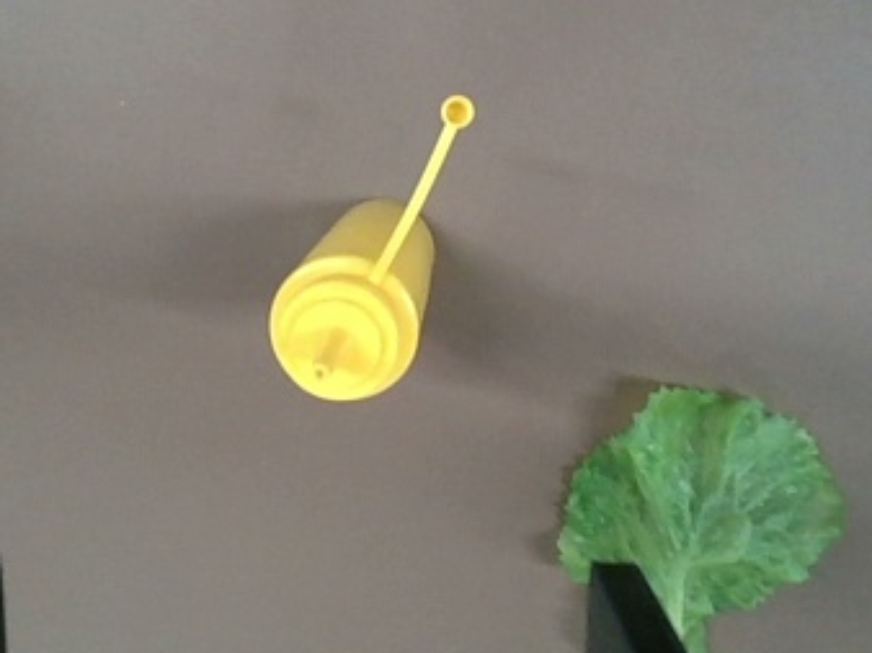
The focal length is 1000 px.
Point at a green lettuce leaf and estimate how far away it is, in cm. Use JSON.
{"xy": [703, 509], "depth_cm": 43.8}
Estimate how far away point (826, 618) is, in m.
0.46
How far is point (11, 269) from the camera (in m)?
0.47
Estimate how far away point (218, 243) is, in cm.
45.9
